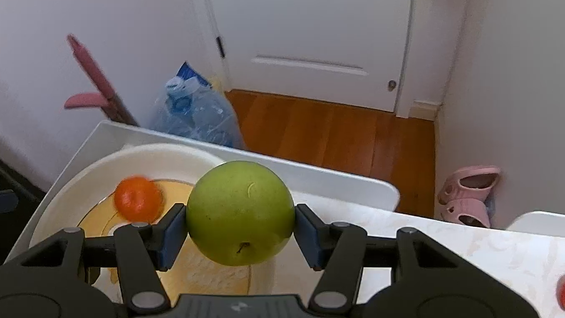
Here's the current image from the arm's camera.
Q1. With the green apple as the destination, does the white plate at pixel (x=68, y=197) travel closer to the camera or farther from the camera?
A. farther
B. closer
A1. B.

Q2. Relative to the white plate at pixel (x=68, y=197), is the green apple on the left or the right in the image?
A. left
B. right
A2. B.

Q3. Is the green apple less than 90 mm wide from edge to edge?
A. No
B. Yes
A3. B.

